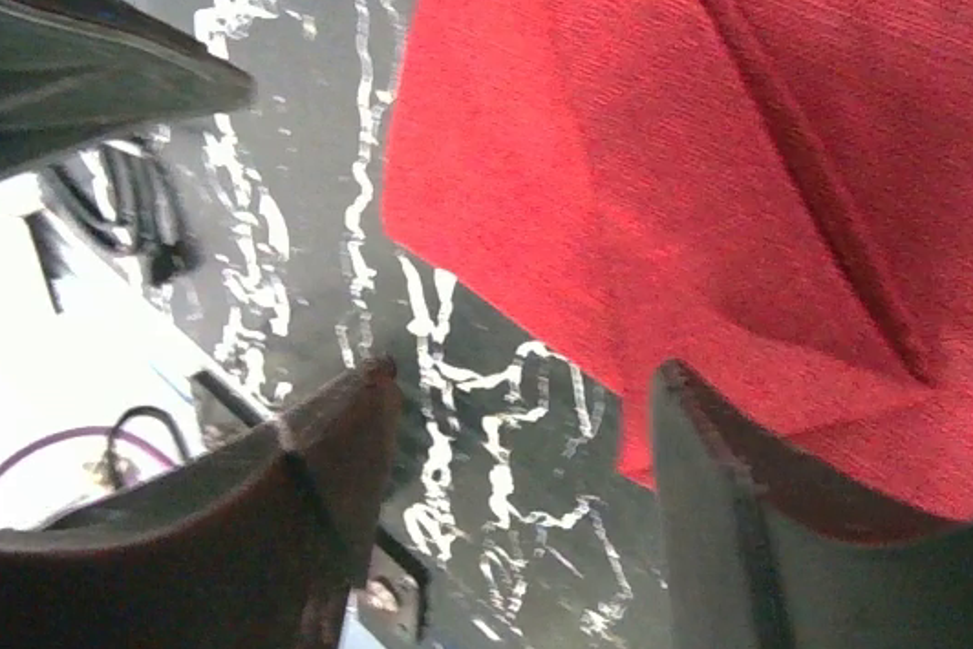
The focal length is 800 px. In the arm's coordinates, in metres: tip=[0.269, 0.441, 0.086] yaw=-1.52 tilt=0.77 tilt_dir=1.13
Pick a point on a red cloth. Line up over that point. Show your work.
Red cloth: pixel (862, 134)
Going straight down, the gripper lands at: (666, 271)
Error right in the image: about 0.034 m
Error up in the image: about 0.038 m
Image right, in the arm's axes = (cos(yaw), sin(yaw)) = (cos(-1.52), sin(-1.52)) = (0.051, -0.999)
Image up, in the arm's axes = (-sin(yaw), cos(yaw)) = (0.999, 0.051)
Move = error right * image right + error up * image up = 0.034 * (0.051, -0.999) + 0.038 * (0.999, 0.051) = (0.040, -0.032) m
Target = tip + move = (0.269, 0.441) + (0.040, -0.032) = (0.309, 0.409) m
Distance to move = sqrt(0.040^2 + (-0.032)^2) = 0.051 m
Lined up to begin with (within 0.02 m)? 0.051 >= 0.02, so no
